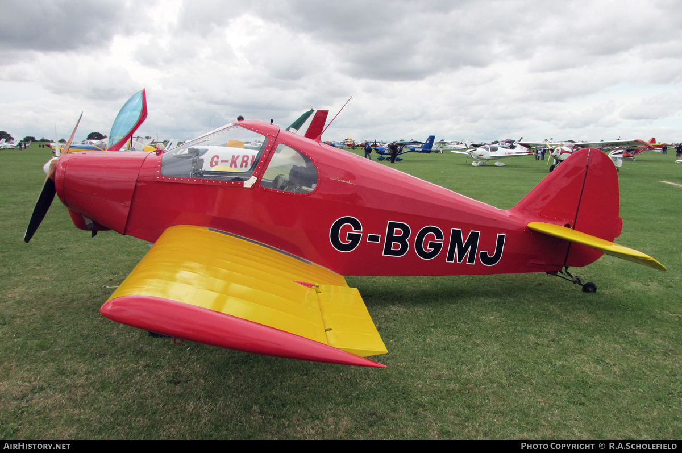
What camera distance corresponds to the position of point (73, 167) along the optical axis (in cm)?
370

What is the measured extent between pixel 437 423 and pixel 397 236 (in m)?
1.90

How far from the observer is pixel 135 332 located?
365 centimetres

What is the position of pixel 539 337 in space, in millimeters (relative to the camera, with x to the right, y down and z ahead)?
(2070, 1164, 3713)

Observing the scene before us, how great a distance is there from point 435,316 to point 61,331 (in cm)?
395

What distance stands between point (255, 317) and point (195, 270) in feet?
2.42

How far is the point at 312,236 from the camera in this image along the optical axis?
3832mm

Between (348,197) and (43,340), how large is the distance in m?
3.27

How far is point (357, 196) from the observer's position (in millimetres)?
3816

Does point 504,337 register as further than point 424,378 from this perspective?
Yes

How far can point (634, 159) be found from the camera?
42.5 meters

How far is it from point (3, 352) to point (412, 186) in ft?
13.9

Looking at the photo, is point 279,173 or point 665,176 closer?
point 279,173

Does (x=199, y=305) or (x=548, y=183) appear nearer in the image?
(x=199, y=305)

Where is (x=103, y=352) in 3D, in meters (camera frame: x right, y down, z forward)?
(-2.19, 1.15, 3.27)

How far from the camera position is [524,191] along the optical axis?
1488 centimetres

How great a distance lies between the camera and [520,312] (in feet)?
14.0

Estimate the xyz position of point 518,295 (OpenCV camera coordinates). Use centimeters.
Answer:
(238, 92, 477)

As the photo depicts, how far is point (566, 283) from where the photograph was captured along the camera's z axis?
5215 mm

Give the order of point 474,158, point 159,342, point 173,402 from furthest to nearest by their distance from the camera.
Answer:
point 474,158, point 159,342, point 173,402

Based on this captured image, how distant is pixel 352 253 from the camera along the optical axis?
3.95m

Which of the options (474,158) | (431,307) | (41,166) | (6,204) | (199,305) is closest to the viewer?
(199,305)

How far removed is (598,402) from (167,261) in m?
3.51
